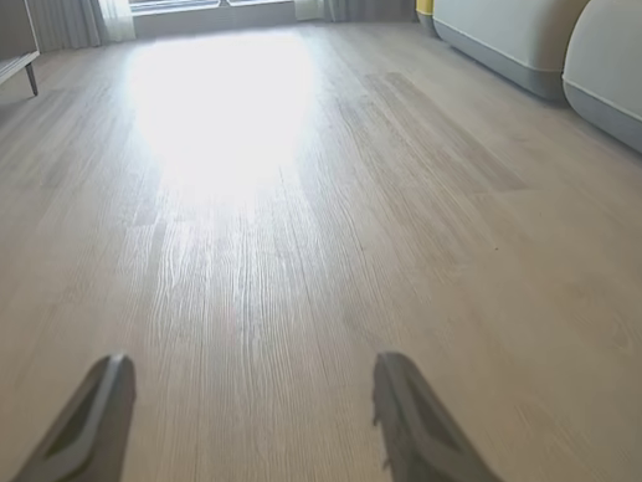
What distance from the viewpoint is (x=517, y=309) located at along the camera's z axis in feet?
3.227

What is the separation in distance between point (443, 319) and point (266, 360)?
28.9 centimetres

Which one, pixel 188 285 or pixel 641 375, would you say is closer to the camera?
pixel 641 375

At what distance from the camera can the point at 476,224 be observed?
1249 mm

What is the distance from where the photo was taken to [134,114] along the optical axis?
2.139 metres

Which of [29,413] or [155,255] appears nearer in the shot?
[29,413]

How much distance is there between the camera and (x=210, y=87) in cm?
238.8

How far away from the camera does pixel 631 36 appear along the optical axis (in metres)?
1.434

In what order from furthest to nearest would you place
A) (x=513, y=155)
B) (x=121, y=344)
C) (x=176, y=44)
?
(x=176, y=44)
(x=513, y=155)
(x=121, y=344)

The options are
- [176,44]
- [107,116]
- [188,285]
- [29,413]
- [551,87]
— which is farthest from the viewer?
[176,44]

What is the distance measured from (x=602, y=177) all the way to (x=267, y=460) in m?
1.073

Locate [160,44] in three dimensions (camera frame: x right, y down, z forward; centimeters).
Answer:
(-85.8, -104.4, 329.1)

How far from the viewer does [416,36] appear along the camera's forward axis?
294.9 cm

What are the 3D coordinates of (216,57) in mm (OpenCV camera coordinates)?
(-491, -847, 2892)

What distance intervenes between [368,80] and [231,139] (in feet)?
2.362

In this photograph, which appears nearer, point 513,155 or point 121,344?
point 121,344

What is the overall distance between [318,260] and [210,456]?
0.505 m

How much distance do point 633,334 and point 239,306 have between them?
61.0cm

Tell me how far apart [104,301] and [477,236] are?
0.712m

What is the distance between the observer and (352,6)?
353.0cm

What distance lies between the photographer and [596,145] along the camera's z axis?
160.1 centimetres

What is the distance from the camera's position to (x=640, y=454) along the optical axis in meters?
0.715

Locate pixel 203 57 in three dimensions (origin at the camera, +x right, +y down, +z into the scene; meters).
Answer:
(-0.560, -0.855, 2.914)
